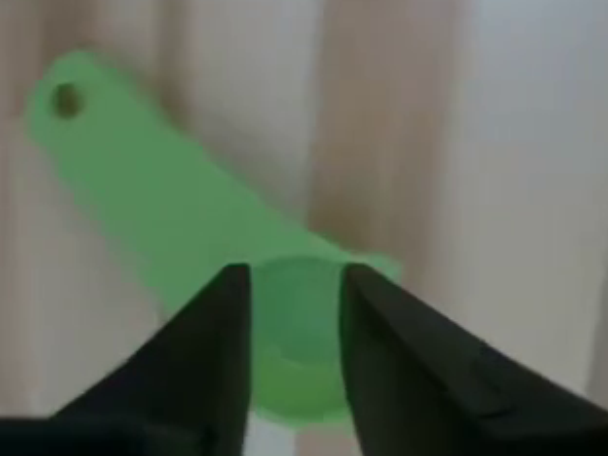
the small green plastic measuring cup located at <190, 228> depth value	14.7 centimeters.
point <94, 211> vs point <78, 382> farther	Point <78, 382>.
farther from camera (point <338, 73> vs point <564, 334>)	Point <564, 334>.
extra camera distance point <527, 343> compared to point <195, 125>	2.6 centimeters.
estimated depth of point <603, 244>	18.1 centimeters.
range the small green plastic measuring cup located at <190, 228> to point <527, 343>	10.2 centimeters.
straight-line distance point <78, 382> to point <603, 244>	14.9 centimeters.
